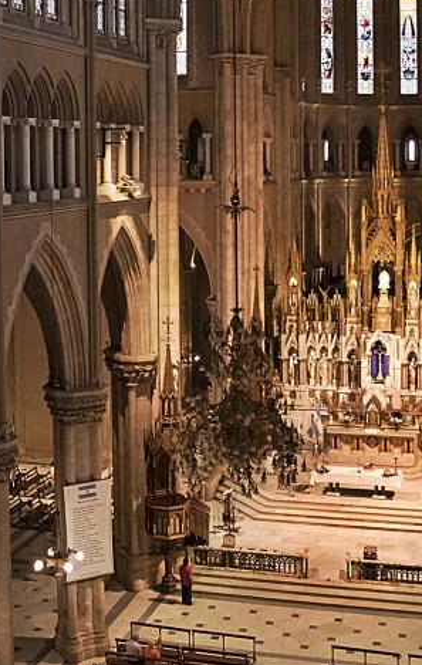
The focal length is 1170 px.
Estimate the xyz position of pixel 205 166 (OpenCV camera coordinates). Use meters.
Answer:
(-0.17, -5.01, 35.13)

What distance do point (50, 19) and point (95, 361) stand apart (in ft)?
21.6

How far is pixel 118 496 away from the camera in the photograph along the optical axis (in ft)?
86.5

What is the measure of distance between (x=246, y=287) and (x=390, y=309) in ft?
15.3

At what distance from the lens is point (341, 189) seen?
47909 mm

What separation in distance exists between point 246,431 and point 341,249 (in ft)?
103

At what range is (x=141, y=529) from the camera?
26305 millimetres

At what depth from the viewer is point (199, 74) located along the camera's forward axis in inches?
1387

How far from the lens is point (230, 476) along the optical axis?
19148 mm

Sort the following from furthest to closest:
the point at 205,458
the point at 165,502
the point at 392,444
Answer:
the point at 392,444
the point at 165,502
the point at 205,458

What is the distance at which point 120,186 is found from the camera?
82.2 ft

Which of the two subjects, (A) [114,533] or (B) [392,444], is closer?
(A) [114,533]

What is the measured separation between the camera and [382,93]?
149ft

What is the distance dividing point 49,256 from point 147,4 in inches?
318

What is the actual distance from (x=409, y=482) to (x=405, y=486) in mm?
489

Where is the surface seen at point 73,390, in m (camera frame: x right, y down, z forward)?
(-2.64, 1.09, 22.54)

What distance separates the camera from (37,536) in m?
29.5

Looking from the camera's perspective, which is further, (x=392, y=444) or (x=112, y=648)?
(x=392, y=444)

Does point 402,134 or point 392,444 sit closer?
point 392,444

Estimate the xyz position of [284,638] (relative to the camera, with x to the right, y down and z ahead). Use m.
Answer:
(1.44, 5.94, 23.05)

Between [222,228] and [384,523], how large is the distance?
10.2 meters

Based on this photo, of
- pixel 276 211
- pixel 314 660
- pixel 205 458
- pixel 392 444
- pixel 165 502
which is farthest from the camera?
pixel 276 211

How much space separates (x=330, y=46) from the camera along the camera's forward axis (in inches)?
1876
